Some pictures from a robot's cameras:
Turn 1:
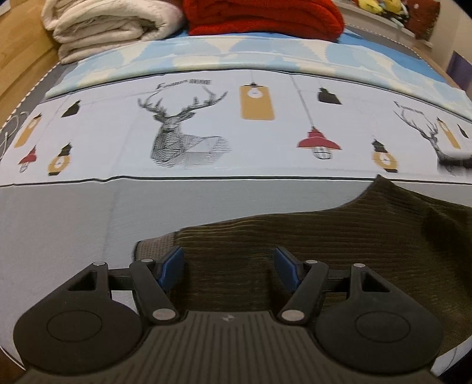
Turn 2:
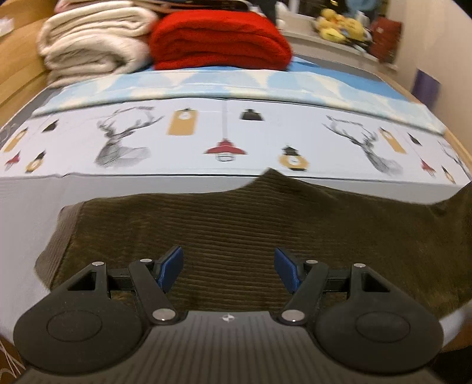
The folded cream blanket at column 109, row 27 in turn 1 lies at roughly 0.511m from the camera.
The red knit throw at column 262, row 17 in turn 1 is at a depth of 0.552m.
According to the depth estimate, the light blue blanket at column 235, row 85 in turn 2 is 0.648m from the camera.
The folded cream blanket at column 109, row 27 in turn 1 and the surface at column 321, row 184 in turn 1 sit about 0.841m from each other.
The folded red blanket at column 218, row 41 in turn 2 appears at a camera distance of 0.670m.
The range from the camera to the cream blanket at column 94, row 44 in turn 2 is 0.584m.
